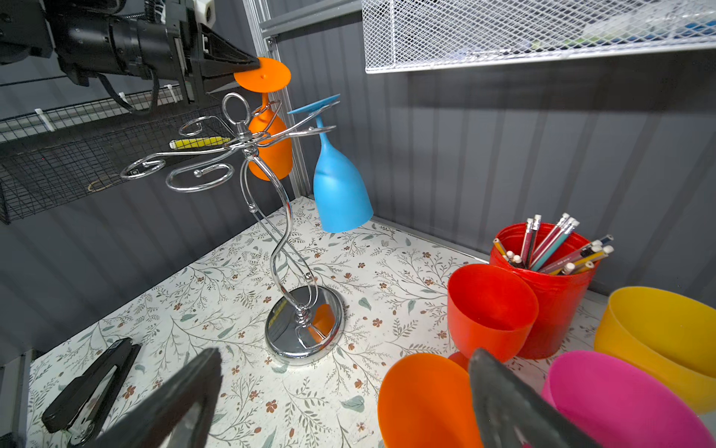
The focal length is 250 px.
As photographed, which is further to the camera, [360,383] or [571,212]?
[571,212]

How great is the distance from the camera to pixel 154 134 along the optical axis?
1.874 ft

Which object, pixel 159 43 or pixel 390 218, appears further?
pixel 390 218

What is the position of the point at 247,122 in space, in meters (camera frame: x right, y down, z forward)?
(-0.118, -0.109, 0.304)

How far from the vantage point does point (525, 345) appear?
1.142ft

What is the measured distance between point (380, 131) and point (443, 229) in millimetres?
270

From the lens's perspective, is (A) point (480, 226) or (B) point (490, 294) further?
(A) point (480, 226)

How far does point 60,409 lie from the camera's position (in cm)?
34.2

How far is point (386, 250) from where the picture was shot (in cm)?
59.4

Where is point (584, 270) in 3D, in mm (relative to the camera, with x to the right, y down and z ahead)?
(261, 53, 272)

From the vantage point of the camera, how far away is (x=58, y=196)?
494 millimetres

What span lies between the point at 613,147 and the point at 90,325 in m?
1.001

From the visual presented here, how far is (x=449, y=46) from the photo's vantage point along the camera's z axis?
12.44 inches

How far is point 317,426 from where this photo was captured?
0.336m

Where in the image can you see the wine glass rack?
[304,329]

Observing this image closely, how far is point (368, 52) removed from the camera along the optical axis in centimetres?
39.1

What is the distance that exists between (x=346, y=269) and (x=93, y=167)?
55.9cm

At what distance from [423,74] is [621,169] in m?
0.331
